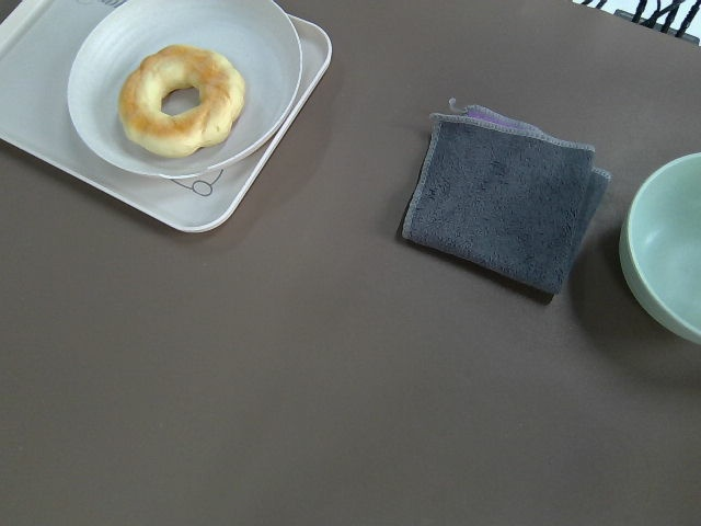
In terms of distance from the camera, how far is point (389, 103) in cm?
43.0

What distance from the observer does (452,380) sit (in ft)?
1.149

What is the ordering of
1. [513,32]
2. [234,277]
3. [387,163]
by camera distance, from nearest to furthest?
1. [234,277]
2. [387,163]
3. [513,32]

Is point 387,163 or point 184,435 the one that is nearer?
point 184,435

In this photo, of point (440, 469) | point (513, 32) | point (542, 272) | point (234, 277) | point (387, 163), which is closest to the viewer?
point (440, 469)

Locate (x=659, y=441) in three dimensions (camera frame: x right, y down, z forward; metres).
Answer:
(0.201, 0.117, 0.328)

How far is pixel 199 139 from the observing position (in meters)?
0.399

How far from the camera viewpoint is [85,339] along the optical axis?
0.378 meters

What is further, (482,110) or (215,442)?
(482,110)

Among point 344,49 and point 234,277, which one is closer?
point 234,277

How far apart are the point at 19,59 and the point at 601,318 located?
55.3 cm

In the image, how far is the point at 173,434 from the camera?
0.350 m

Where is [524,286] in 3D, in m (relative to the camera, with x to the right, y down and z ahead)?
(0.126, 0.018, 0.369)

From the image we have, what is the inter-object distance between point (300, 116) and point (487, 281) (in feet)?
0.681

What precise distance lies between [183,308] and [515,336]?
244mm

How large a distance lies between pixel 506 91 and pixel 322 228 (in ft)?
0.640

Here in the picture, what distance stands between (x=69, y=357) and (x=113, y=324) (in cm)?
3.8

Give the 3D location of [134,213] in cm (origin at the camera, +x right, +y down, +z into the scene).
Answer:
(-17.7, -3.9, 41.1)

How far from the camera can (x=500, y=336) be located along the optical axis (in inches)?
14.10

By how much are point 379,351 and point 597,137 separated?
24.5 cm

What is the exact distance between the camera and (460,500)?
12.79 inches

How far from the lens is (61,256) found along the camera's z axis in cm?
40.2

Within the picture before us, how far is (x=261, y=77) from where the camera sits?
440 mm
